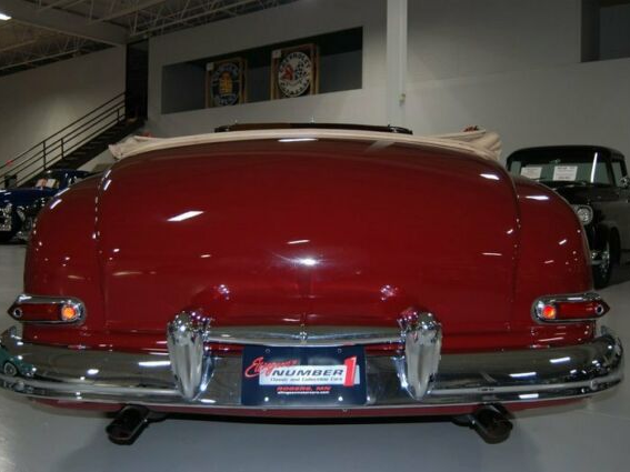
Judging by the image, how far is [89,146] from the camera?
17.1 meters

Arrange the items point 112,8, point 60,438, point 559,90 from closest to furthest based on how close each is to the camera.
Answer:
point 60,438, point 559,90, point 112,8

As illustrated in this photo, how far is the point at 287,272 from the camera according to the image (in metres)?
1.55

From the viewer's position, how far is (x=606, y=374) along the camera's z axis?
1.60 metres

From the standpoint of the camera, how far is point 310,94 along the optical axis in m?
13.6

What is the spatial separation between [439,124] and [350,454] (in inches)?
403

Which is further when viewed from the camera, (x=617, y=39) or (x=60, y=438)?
(x=617, y=39)

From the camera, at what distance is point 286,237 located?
5.18 ft

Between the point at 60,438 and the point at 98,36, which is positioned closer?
the point at 60,438

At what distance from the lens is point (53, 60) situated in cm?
2138

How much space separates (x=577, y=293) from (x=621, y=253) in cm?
502

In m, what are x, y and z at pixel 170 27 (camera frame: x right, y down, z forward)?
(-4.20, -6.08, 16.97)

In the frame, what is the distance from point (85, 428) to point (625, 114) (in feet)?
31.9

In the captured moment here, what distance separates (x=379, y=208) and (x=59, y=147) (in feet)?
59.0

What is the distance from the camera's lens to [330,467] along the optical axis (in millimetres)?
1860

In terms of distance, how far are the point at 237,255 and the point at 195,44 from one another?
1527 cm

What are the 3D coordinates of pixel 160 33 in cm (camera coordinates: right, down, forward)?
(-462, -605, 1744)

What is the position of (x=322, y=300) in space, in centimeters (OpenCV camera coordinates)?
(2, 17, 155)

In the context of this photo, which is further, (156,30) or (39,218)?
(156,30)

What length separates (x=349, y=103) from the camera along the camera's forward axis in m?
12.7

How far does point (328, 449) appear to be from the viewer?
199 cm

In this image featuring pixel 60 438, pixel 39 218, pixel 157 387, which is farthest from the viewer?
pixel 60 438

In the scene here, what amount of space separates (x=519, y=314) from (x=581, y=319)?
6.9 inches
